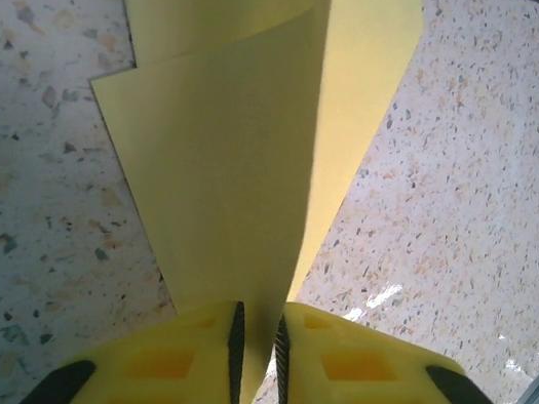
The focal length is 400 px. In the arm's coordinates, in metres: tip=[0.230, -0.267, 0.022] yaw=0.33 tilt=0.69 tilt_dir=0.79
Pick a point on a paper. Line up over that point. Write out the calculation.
Paper: at (276, 35)
Going straight down, the gripper lands at: (257, 318)
Error right in the picture ≈ 0.003 m
Error up in the picture ≈ 0.064 m
Picture right, in the arm's axes = (cos(yaw), sin(yaw)) = (cos(0.33), sin(0.33)) = (0.946, 0.324)
Picture up, in the arm's axes = (-sin(yaw), cos(yaw)) = (-0.324, 0.946)
Move = error right · picture right + error up · picture up = 0.003 · (0.946, 0.324) + 0.064 · (-0.324, 0.946) = (-0.018, 0.062) m
New position = tip + move = (0.230, -0.267) + (-0.018, 0.062) = (0.212, -0.205) m
Length of the move = √((-0.018)² + 0.062²) = 0.065 m
Lined up to begin with (within 0.02 m)? 0.065 ≥ 0.02, so no
